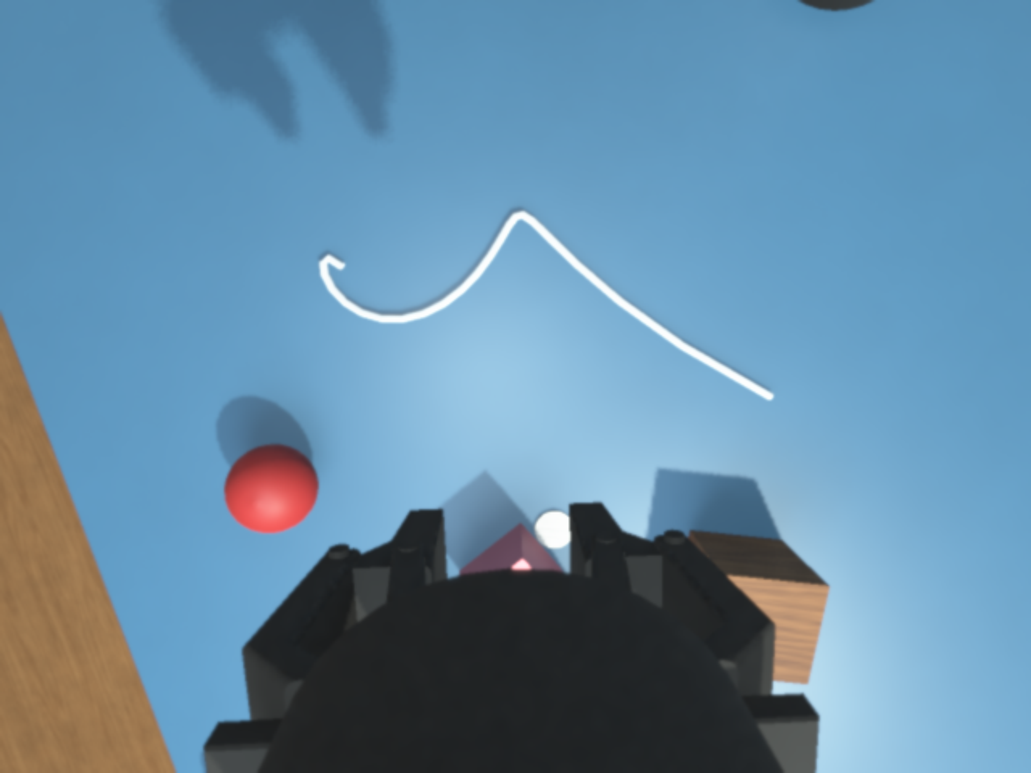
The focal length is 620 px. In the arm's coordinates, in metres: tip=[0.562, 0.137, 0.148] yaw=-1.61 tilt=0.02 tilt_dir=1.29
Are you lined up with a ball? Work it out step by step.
Ball: pixel (271, 488)
Where the gripper would land: (507, 399)
Offset right in the image ≈ -0.124 m
Offset up in the image ≈ -0.034 m
Image right, in the arm's axes = (cos(yaw), sin(yaw)) = (cos(-1.61), sin(-1.61)) = (-0.039, -0.999)
Image up, in the arm's axes = (-sin(yaw), cos(yaw)) = (0.999, -0.039)
Move = offset right · image right + offset up · image up = -0.124 · (-0.039, -0.999) + (-0.034) · (0.999, -0.039) = (-0.029, 0.125) m
Goal = tip + move = (0.562, 0.137) + (-0.029, 0.125) = (0.533, 0.262) m
Length of the move = √((-0.029)² + 0.125²) = 0.128 m
Lined up (within 0.02 m)? 0.128 ≥ 0.02, so no
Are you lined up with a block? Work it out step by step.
Block: pixel (775, 593)
Where the gripper would land: (507, 399)
Offset right in the image ≈ 0.136 m
Offset up in the image ≈ -0.096 m
Image right, in the arm's axes = (cos(yaw), sin(yaw)) = (cos(-1.61), sin(-1.61)) = (-0.039, -0.999)
Image up, in the arm's axes = (-sin(yaw), cos(yaw)) = (0.999, -0.039)
Move = offset right · image right + offset up · image up = 0.136 · (-0.039, -0.999) + (-0.096) · (0.999, -0.039) = (-0.101, -0.132) m
Goal = tip + move = (0.562, 0.137) + (-0.101, -0.132) = (0.461, 0.005) m
Length of the move = √((-0.101)² + (-0.132)²) = 0.166 m
Lined up (within 0.02 m)? 0.166 ≥ 0.02, so no
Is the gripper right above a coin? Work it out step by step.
Coin: pixel (553, 529)
Where the gripper would land: (507, 399)
Offset right in the image ≈ 0.025 m
Offset up in the image ≈ -0.080 m
Image right, in the arm's axes = (cos(yaw), sin(yaw)) = (cos(-1.61), sin(-1.61)) = (-0.039, -0.999)
Image up, in the arm's axes = (-sin(yaw), cos(yaw)) = (0.999, -0.039)
Move = offset right · image right + offset up · image up = 0.025 · (-0.039, -0.999) + (-0.080) · (0.999, -0.039) = (-0.081, -0.022) m
Goal = tip + move = (0.562, 0.137) + (-0.081, -0.022) = (0.481, 0.115) m
Length of the move = √((-0.081)² + (-0.022)²) = 0.084 m
Lined up (within 0.02 m)? 0.084 ≥ 0.02, so no
